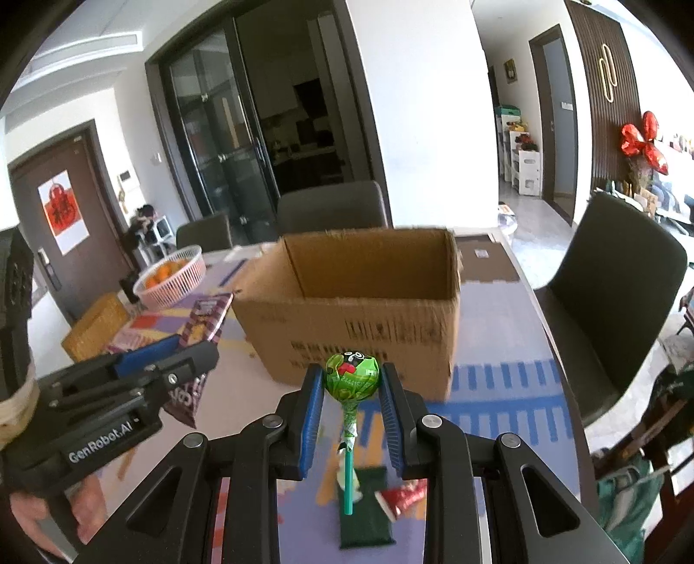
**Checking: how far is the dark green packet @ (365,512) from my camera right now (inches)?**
7.4

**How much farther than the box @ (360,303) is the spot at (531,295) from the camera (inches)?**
6.6

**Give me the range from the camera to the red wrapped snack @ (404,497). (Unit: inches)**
7.3

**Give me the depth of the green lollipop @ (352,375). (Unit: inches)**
4.2

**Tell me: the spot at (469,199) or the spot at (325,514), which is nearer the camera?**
spot at (325,514)

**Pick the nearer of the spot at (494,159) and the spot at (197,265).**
spot at (197,265)

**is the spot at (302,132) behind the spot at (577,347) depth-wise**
Yes

